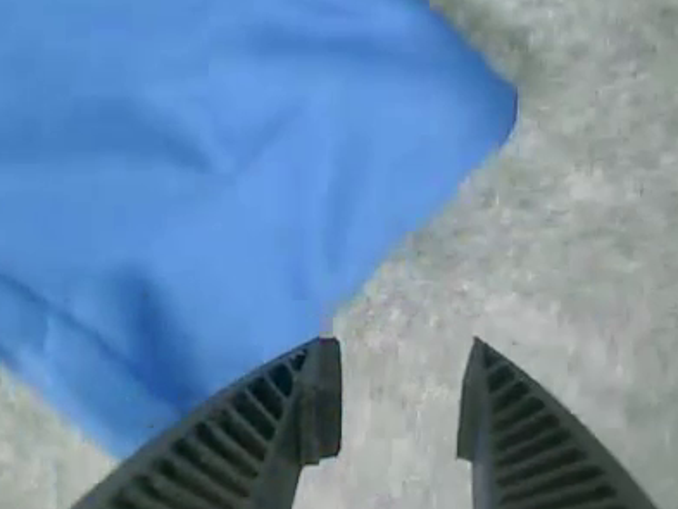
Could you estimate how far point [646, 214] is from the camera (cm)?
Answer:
24.0cm.
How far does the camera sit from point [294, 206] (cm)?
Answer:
I'd estimate 23.8cm.
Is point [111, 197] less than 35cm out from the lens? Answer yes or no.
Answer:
yes
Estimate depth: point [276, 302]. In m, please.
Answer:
I'd say 0.246m.
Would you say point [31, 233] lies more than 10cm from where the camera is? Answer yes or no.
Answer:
yes
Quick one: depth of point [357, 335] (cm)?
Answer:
That's 25.5cm.
